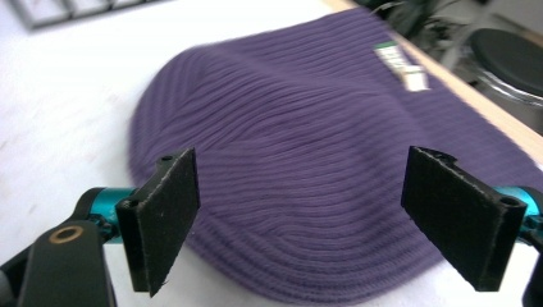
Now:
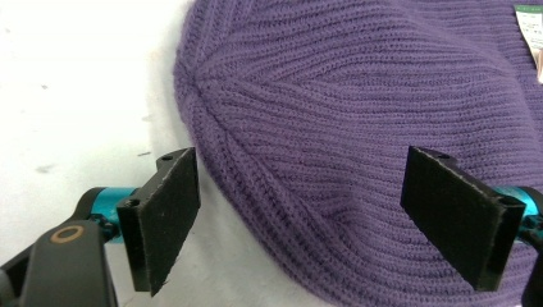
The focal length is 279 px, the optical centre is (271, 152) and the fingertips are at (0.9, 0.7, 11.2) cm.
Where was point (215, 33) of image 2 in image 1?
[151, 133]
